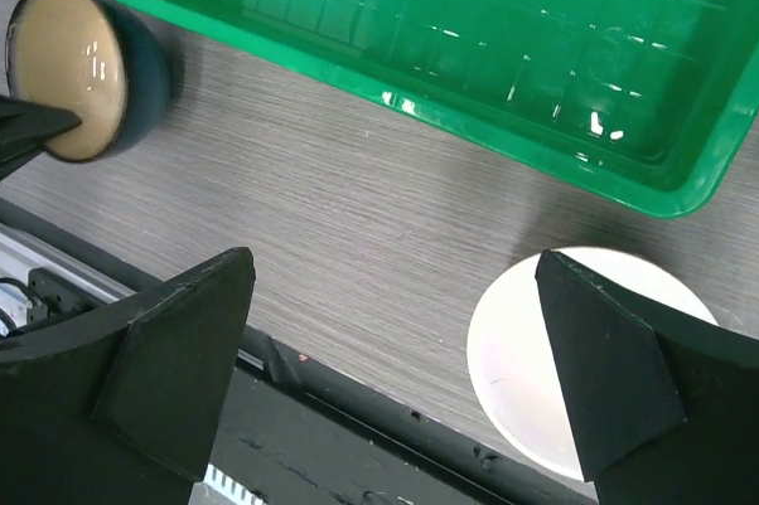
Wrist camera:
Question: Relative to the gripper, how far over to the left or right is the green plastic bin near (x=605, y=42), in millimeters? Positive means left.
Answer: -109

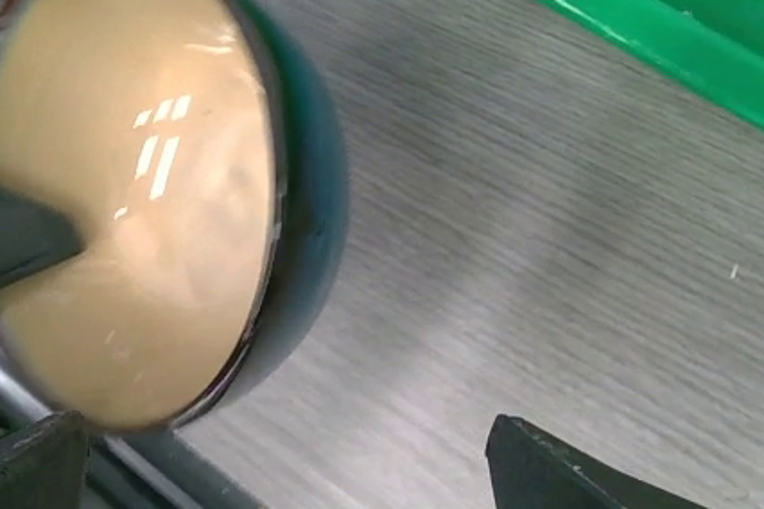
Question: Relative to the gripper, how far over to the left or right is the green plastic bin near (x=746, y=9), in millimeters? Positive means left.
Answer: -126

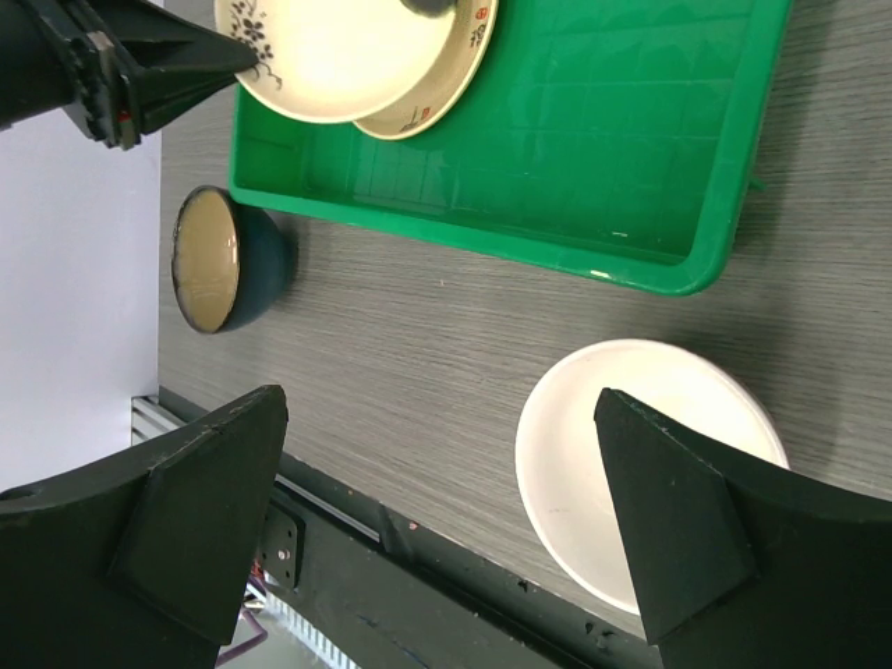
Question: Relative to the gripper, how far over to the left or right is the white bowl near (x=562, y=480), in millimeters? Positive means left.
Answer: -58

